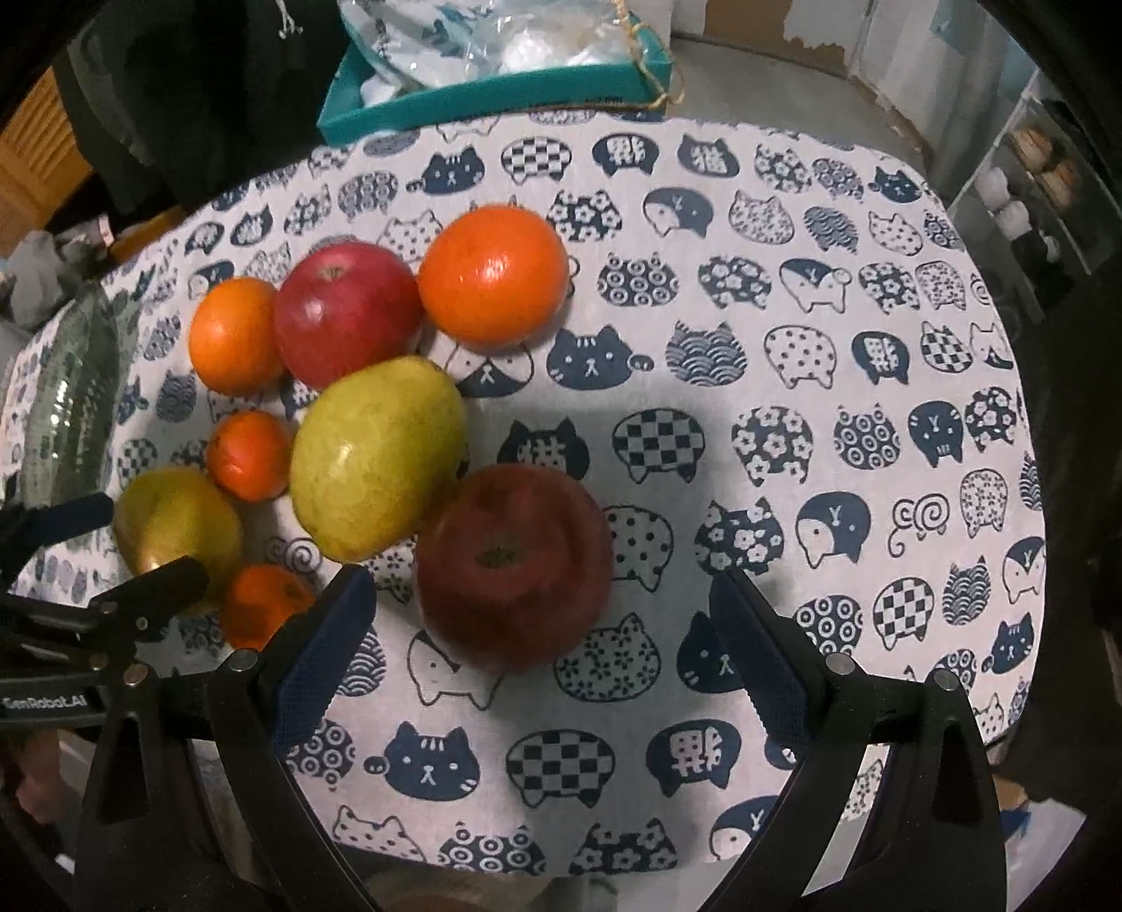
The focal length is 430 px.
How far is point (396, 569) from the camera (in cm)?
17.6
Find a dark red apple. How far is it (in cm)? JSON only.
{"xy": [512, 568], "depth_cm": 11.8}
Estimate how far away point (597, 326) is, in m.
0.201
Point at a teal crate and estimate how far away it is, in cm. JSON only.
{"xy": [566, 87], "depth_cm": 29.3}
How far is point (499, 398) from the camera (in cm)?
19.6
